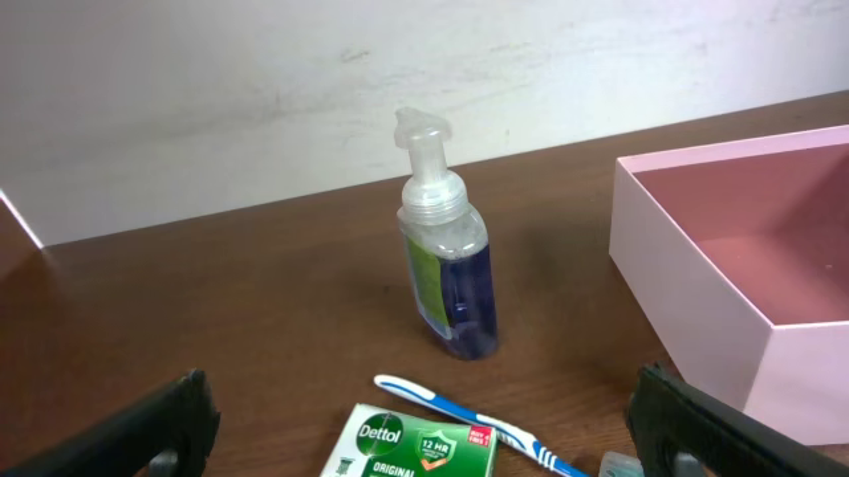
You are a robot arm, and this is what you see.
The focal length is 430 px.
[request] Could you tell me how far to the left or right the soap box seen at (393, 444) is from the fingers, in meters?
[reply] Best guess: 0.017 m left.
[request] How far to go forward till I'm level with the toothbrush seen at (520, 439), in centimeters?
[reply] 10.0 cm from the fingertips.
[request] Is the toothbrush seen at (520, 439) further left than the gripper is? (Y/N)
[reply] N.
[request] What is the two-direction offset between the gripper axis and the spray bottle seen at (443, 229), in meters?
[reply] You'd move 0.011 m right and 0.037 m down.
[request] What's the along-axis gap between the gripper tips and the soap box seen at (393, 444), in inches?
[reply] Approx. 3.6 in.
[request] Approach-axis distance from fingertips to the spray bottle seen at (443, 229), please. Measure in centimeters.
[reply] It's 16.6 cm.
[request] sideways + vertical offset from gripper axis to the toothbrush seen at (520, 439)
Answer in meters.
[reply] The gripper should go 0.055 m right and 0.139 m down.
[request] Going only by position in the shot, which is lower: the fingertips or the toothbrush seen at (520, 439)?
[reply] The toothbrush seen at (520, 439) is lower in the shot.
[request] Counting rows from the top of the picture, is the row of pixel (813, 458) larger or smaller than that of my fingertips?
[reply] The row number is larger for pixel (813, 458).
